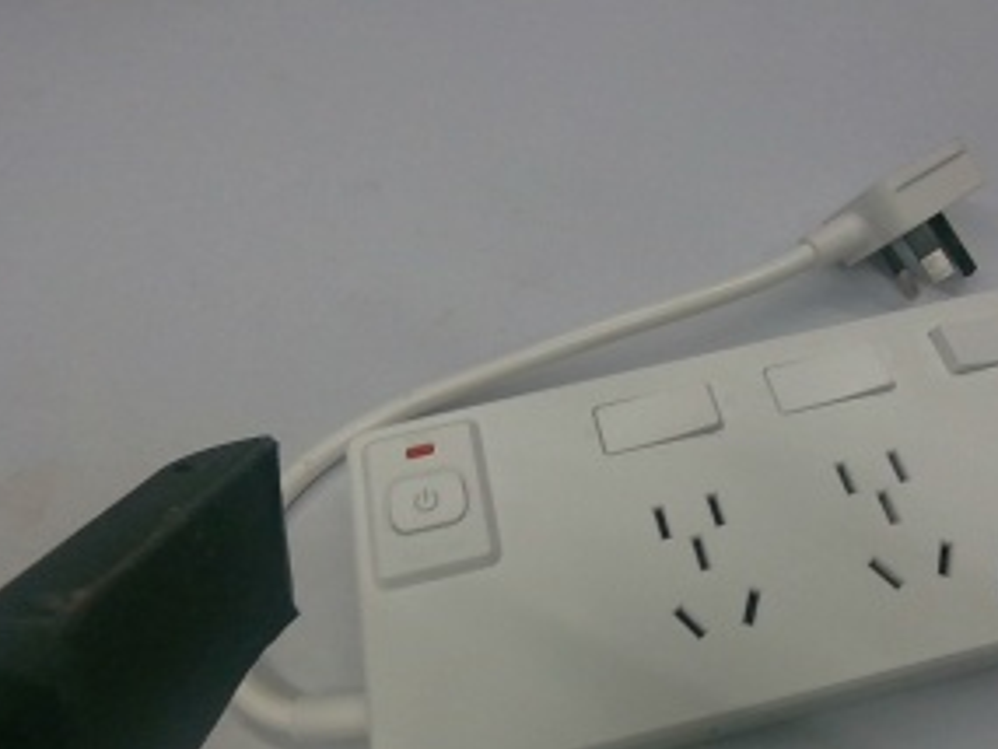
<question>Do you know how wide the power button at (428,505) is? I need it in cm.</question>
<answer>I'd say 1.7 cm.</answer>
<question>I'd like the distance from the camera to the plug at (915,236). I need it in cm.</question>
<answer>It's roughly 21.8 cm from the lens.</answer>
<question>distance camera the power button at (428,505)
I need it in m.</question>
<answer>Roughly 0.177 m.</answer>
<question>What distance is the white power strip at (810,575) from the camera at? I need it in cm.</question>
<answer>Approximately 16.6 cm.</answer>
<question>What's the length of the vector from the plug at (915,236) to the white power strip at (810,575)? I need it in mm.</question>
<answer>111 mm or so.</answer>
